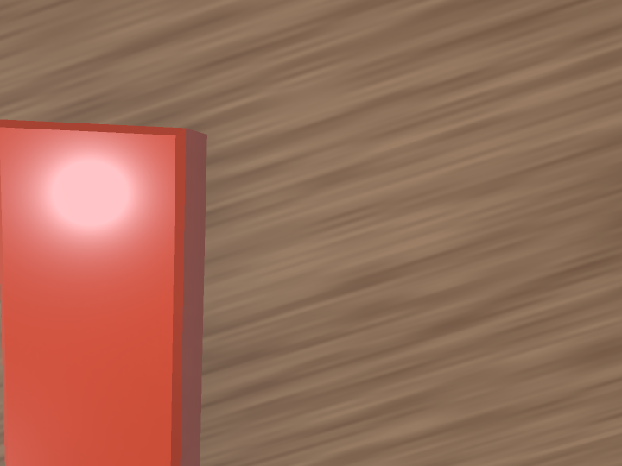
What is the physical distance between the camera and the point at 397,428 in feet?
0.379

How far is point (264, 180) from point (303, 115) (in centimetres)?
1.5

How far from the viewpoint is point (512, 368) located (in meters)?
0.114

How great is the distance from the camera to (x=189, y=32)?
4.16 inches

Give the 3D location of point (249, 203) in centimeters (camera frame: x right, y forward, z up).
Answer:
(-1.3, 11.0, 0.6)

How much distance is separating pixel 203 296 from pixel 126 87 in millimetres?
45

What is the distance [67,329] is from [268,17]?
7.0 cm

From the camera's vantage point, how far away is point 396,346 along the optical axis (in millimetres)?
113

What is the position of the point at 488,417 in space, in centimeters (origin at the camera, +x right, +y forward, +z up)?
(3.9, 11.5, -4.0)

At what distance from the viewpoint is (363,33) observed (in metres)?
0.105

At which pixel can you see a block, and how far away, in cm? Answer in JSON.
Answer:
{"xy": [102, 293], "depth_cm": 9.1}

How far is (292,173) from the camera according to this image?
0.109m

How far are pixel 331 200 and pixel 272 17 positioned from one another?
0.038 metres

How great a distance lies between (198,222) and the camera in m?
0.102

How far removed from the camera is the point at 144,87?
0.107 meters
